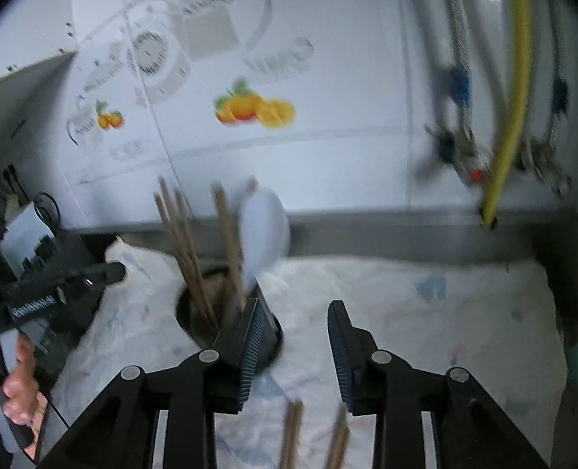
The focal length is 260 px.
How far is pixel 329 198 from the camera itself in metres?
0.348

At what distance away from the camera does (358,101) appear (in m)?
0.258

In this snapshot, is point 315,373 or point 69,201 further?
point 69,201

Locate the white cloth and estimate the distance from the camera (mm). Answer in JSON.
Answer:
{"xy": [420, 326], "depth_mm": 303}

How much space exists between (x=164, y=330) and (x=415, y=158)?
0.448 metres

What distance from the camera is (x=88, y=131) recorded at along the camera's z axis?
33.9 centimetres

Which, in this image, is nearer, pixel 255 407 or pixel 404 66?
pixel 404 66

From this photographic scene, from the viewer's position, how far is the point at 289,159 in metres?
0.323

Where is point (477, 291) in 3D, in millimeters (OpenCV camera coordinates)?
(269, 82, 299)

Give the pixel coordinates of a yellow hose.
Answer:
[517,109]

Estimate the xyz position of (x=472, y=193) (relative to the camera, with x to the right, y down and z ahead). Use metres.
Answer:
(0.247, -0.056, 0.289)

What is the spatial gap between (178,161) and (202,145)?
52 mm

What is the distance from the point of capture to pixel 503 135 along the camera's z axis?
221 millimetres

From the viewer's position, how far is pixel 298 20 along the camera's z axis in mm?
210

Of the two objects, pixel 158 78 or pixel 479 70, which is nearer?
pixel 479 70

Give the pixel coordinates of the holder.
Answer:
(266, 338)

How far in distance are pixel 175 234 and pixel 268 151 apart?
0.506 feet

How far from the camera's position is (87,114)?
317 mm

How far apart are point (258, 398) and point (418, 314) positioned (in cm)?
23.7

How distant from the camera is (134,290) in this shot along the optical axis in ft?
1.518
